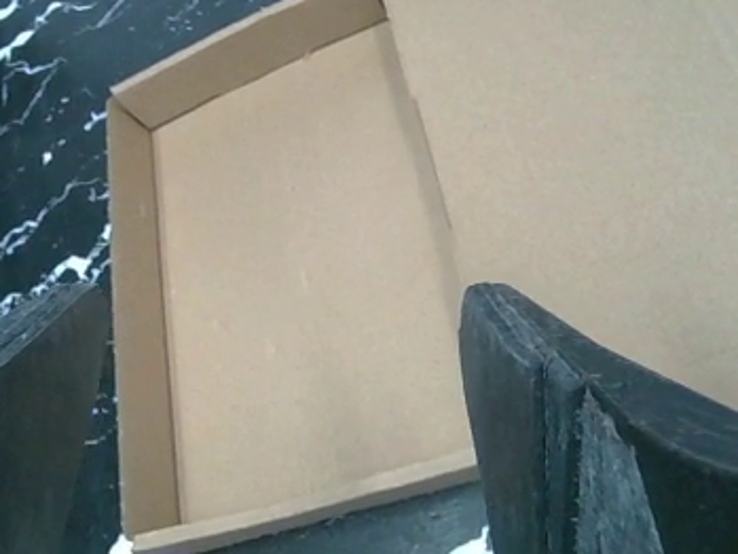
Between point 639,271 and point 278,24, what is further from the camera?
point 278,24

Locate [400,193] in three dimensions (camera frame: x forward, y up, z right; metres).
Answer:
(0.326, 0.033, 0.012)

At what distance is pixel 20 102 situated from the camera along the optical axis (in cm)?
45.0

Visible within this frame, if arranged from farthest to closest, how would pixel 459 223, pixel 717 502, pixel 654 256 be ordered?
1. pixel 459 223
2. pixel 654 256
3. pixel 717 502

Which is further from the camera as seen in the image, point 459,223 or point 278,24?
point 278,24

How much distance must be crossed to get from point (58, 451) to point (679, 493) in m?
0.093

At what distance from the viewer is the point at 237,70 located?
36.9 cm

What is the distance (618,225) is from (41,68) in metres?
0.346

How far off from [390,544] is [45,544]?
0.178 meters

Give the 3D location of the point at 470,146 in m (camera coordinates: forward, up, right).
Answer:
(0.279, 0.044, 0.034)

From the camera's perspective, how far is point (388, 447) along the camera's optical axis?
0.968 ft

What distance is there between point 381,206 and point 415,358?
0.209ft

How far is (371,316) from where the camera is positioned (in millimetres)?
314

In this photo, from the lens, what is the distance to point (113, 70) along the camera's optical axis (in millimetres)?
424

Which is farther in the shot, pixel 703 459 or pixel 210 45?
pixel 210 45

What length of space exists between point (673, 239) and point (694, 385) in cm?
4.0

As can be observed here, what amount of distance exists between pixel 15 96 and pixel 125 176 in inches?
5.52

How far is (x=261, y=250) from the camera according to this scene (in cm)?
34.5

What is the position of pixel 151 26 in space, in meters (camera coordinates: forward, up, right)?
(0.423, 0.132, -0.115)

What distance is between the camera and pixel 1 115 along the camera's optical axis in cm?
45.3

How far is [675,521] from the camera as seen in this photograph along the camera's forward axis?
72mm

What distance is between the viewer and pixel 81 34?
44.7 cm

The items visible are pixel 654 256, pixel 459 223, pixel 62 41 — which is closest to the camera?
pixel 654 256
